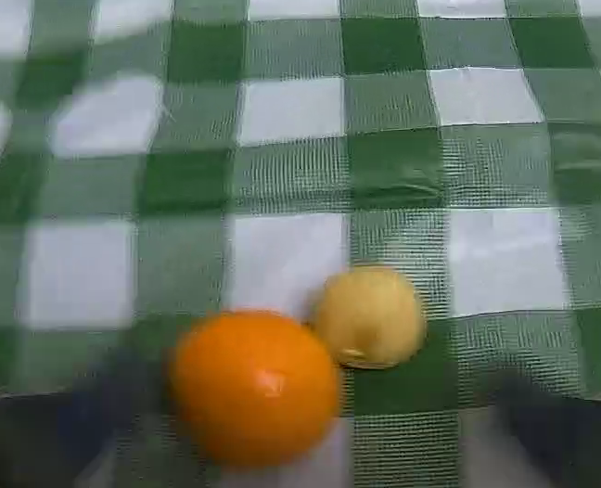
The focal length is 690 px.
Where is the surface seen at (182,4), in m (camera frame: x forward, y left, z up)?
(0.244, 0.044, 0.088)

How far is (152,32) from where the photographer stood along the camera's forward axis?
239 mm

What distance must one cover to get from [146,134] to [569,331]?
0.139 meters

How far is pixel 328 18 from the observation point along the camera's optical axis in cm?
23.5

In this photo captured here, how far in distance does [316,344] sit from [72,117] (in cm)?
12.1

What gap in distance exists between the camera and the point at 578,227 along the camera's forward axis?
0.185 m

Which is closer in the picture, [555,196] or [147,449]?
[147,449]

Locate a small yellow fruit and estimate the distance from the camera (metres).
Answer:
(369, 316), 0.163 metres

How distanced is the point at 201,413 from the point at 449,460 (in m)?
0.059

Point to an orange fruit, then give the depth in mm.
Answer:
[256, 388], 147 mm

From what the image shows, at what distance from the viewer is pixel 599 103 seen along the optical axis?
0.205 meters

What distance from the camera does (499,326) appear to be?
6.88 inches

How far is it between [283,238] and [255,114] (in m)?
0.047

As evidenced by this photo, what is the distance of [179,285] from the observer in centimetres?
18.8

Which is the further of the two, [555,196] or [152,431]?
[555,196]

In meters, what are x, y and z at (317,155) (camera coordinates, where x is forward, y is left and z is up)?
(0.205, -0.005, 0.026)

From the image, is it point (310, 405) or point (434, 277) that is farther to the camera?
point (434, 277)

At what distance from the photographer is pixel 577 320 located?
0.172 m

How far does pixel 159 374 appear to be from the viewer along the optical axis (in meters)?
0.175
